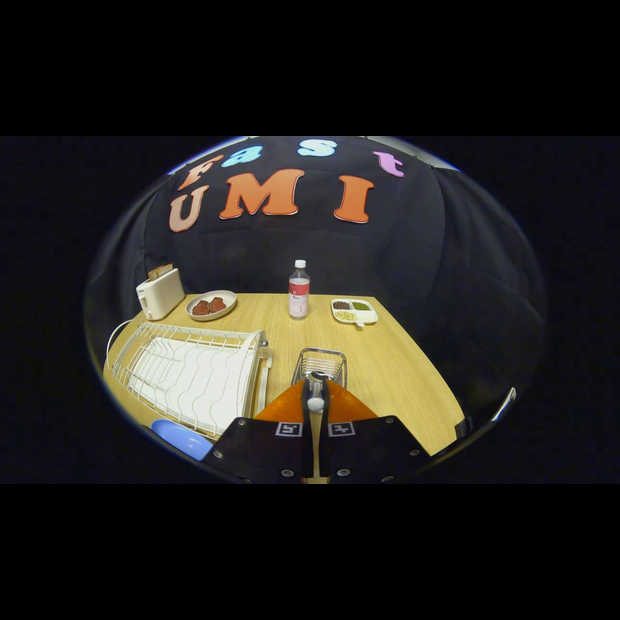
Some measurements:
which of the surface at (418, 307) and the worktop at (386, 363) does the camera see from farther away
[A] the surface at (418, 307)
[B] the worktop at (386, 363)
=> [A]
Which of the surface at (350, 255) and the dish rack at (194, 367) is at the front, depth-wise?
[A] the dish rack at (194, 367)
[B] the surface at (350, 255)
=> [A]
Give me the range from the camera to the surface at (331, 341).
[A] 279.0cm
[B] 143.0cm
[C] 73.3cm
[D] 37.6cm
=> [D]
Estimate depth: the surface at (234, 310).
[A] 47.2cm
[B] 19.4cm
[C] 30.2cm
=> [A]
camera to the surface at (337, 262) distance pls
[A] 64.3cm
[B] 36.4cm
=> [A]
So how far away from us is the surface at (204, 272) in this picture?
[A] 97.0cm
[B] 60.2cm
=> [B]
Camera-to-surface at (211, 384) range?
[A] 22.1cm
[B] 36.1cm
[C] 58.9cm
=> [A]
